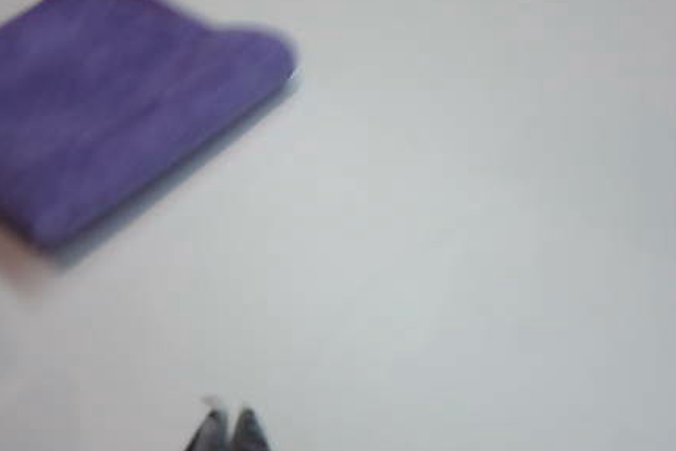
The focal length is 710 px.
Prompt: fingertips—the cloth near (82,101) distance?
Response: 10.6 inches

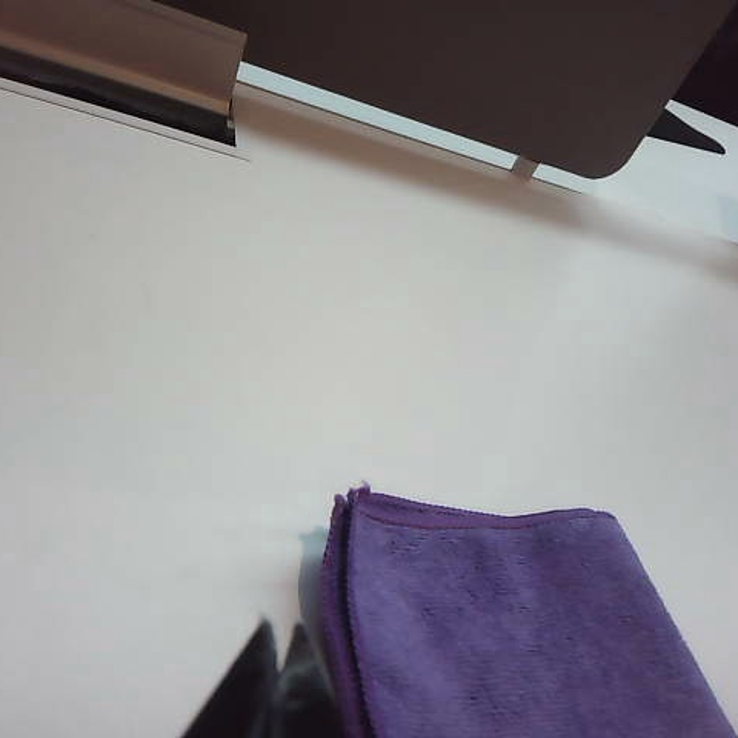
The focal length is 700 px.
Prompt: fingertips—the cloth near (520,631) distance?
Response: 8.1 inches

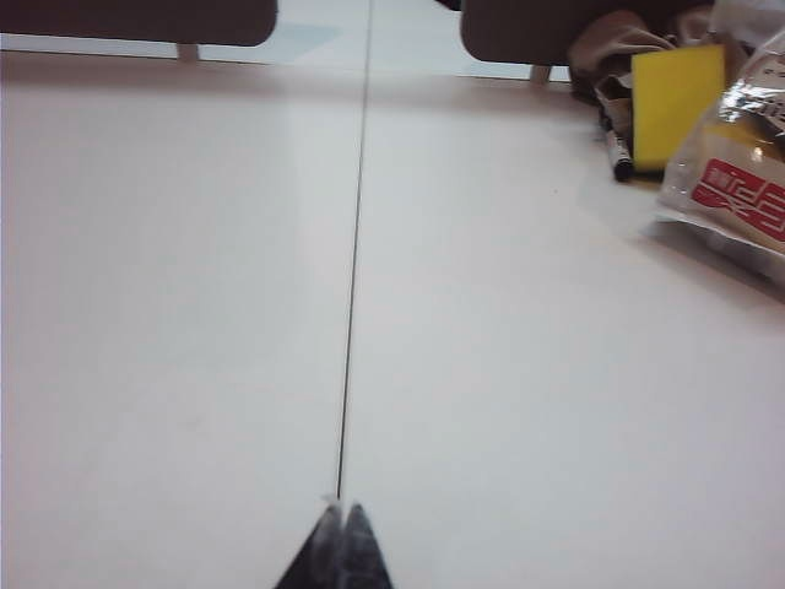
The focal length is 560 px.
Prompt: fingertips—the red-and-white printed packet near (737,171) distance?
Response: 13.8 inches

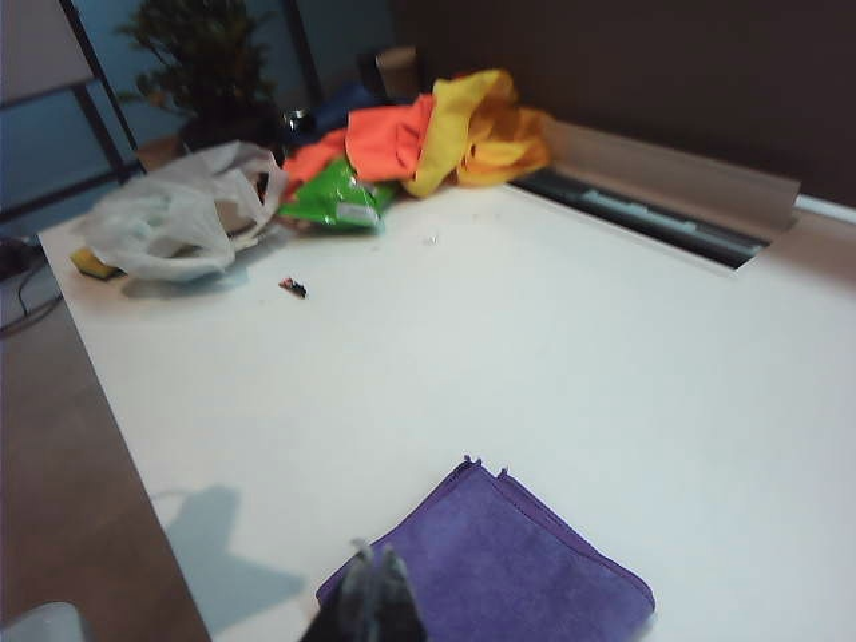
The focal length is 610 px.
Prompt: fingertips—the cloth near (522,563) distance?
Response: 12.8 inches

